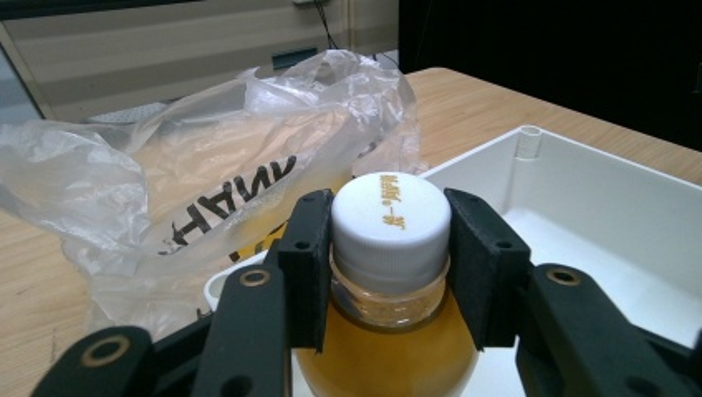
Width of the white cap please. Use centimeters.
2.6

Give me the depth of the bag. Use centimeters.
33.4

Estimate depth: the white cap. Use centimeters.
8.2

